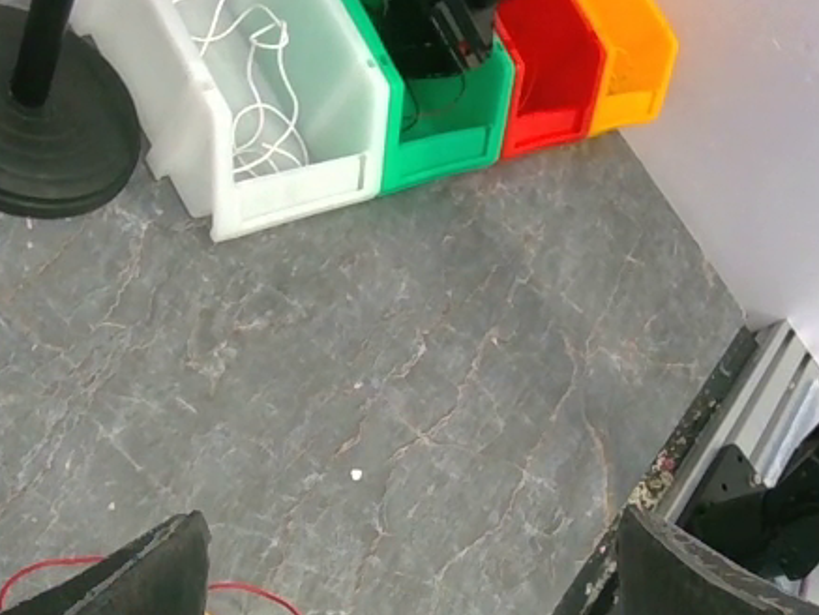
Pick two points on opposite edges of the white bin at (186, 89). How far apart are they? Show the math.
True size: about 13.1 cm
Opposite edges: (145, 133), (349, 21)
Size in pixels = sqrt((349 - 145)^2 + (133 - 21)^2) = 233 px
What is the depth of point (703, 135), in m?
0.753
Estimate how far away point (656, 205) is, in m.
0.741
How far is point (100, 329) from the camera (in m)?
0.399
